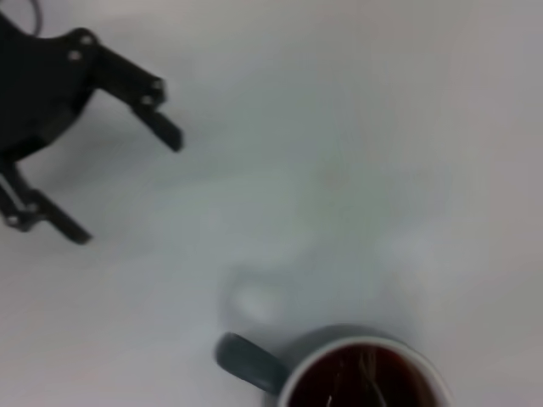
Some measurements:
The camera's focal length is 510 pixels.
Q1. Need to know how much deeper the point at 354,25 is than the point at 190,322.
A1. 2.2 inches

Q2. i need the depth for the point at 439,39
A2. 14.5 inches

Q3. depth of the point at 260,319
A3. 12.4 inches

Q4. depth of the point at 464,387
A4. 12.1 inches

